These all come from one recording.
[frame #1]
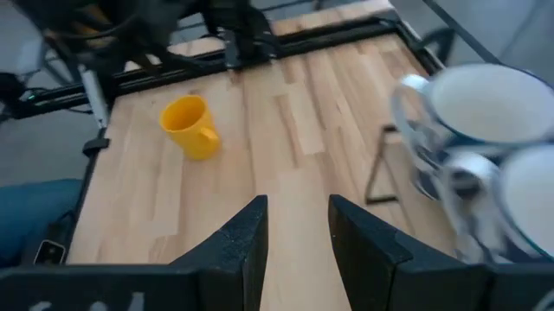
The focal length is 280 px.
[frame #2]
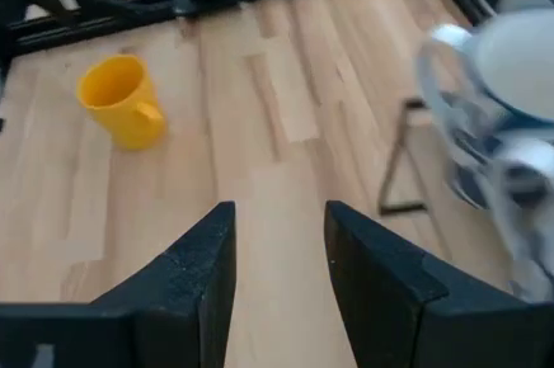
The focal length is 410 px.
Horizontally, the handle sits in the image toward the right.
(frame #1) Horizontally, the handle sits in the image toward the right.
